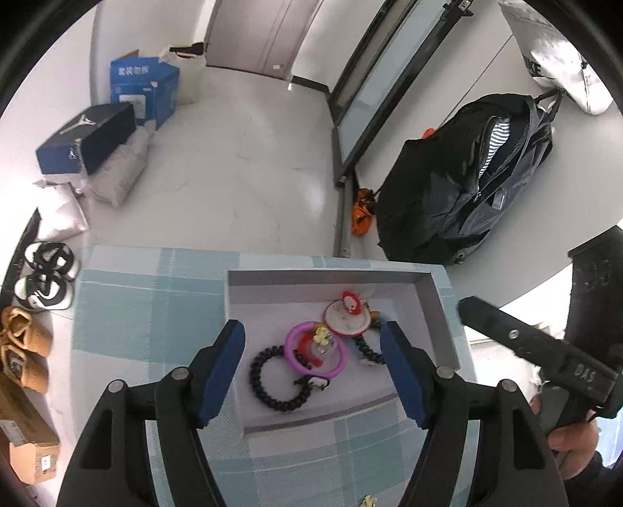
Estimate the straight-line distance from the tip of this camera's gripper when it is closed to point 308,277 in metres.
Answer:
0.045

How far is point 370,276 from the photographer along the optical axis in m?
0.188

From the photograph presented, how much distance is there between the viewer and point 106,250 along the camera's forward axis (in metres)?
0.158

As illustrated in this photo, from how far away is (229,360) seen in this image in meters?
0.089

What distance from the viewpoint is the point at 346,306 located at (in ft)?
0.687

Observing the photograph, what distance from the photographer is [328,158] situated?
1148 mm

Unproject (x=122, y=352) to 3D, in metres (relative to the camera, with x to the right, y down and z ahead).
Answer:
(-0.143, 0.065, 0.131)

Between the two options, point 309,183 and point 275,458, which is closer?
point 275,458

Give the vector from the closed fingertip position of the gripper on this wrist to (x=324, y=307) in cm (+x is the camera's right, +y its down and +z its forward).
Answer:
(1.2, 0.2, 8.4)

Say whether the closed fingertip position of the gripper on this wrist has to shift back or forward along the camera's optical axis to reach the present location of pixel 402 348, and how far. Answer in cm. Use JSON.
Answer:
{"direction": "back", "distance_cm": 4.3}

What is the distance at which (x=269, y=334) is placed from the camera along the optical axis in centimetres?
18.4

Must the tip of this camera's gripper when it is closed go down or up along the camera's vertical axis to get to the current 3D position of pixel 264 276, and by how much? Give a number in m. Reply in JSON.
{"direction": "up", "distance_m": 0.028}

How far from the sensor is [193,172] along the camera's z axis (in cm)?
78.2

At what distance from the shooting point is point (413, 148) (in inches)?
18.98

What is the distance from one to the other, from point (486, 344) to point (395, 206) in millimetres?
1016

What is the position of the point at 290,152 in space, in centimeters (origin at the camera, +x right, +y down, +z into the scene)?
(-9.8, -54.6, 106.1)

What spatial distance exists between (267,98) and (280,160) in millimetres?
755

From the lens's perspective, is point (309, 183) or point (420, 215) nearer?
point (420, 215)

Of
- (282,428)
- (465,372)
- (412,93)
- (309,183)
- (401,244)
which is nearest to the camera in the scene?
(282,428)

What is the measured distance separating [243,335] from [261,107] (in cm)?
153.5

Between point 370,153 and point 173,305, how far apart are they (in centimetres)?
93.5

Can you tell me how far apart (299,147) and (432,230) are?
3.031ft

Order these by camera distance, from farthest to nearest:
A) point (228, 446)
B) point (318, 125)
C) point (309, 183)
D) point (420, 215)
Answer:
point (318, 125) > point (309, 183) > point (420, 215) > point (228, 446)

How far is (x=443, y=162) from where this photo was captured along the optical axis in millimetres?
336

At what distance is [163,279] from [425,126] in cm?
78.3

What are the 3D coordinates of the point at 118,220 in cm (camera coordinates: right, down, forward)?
(-61.5, -14.6, 57.2)

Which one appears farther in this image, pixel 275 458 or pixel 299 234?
pixel 299 234
